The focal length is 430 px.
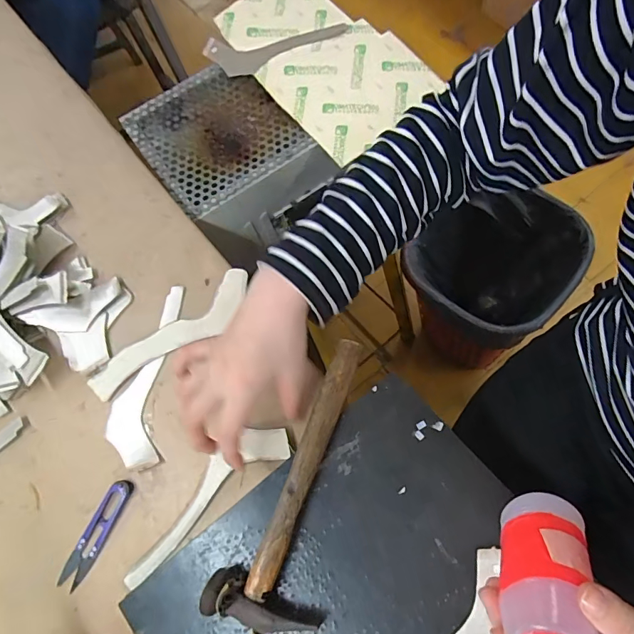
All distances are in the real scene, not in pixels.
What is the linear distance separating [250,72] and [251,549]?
1.933 feet

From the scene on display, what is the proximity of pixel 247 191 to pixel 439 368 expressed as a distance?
0.69m

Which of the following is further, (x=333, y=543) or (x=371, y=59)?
(x=371, y=59)

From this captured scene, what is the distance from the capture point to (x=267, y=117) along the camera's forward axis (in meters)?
0.60

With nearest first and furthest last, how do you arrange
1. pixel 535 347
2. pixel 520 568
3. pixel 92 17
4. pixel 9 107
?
pixel 520 568 → pixel 535 347 → pixel 9 107 → pixel 92 17

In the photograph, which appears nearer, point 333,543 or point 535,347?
point 333,543

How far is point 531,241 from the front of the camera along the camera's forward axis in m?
0.99

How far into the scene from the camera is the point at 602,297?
1.515 ft

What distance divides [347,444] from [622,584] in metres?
0.28

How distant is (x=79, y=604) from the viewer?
372 mm

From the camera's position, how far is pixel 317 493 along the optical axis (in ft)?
1.15

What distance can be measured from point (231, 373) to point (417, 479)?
17.5 centimetres

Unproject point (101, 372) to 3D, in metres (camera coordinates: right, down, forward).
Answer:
(-0.213, 0.061, 0.460)

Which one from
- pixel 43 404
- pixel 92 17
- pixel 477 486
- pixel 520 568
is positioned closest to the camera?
pixel 520 568

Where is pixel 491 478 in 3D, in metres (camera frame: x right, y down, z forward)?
(0.142, 0.132, 0.322)

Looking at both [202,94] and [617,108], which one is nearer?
[617,108]

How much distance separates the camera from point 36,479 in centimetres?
42.9

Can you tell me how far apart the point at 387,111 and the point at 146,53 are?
110.6cm

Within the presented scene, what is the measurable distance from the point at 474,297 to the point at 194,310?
2.638ft

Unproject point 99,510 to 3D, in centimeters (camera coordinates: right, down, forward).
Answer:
(-19.6, 18.0, 40.0)

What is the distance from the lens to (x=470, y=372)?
1048mm

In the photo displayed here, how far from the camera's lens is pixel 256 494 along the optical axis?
360mm

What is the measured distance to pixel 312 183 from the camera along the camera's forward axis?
610 mm
